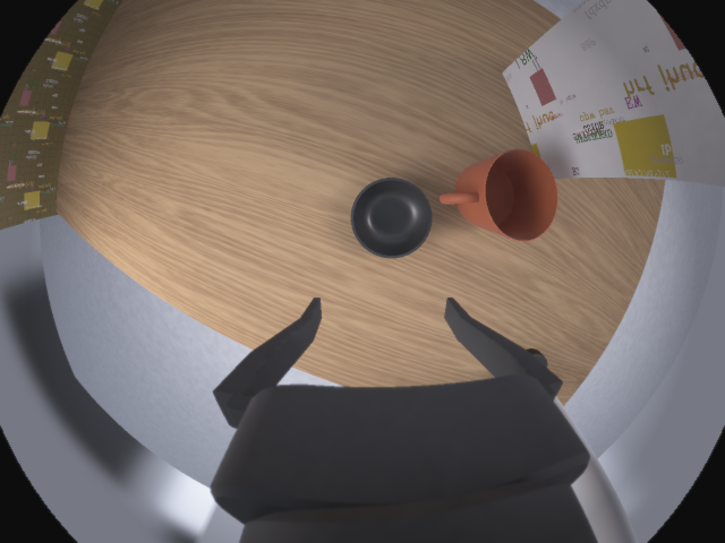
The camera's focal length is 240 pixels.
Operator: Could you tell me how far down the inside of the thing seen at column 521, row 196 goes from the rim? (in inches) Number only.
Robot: 3.3
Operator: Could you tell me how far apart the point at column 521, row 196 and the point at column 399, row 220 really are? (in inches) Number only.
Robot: 6.0
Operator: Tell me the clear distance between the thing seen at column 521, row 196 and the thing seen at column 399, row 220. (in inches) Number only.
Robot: 0.5
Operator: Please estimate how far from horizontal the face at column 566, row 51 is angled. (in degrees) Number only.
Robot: 90
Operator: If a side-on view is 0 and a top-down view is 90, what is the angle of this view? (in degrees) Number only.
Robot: 73
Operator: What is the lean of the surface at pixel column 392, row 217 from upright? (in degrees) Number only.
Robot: 90
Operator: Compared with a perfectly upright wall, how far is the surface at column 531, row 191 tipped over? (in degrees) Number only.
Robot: 1
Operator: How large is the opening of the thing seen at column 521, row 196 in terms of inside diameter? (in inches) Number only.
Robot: 3.2
